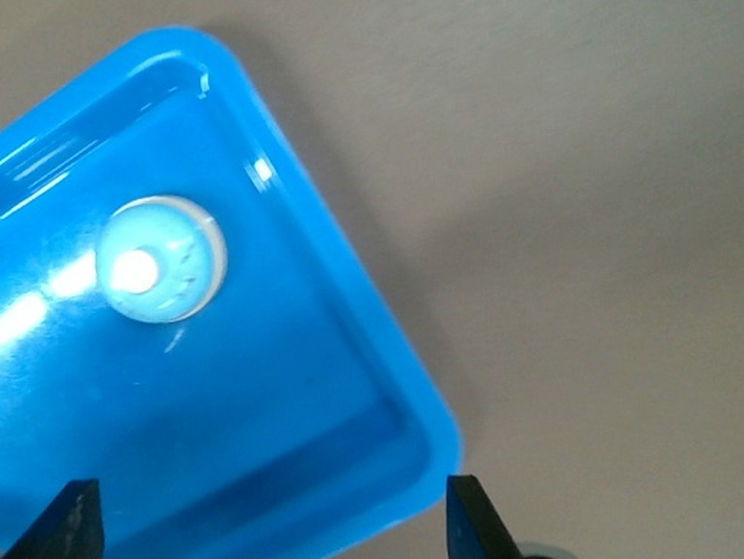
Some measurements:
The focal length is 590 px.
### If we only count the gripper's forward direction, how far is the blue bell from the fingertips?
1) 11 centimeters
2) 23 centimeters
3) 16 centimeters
1

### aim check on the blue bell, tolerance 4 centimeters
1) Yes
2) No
2

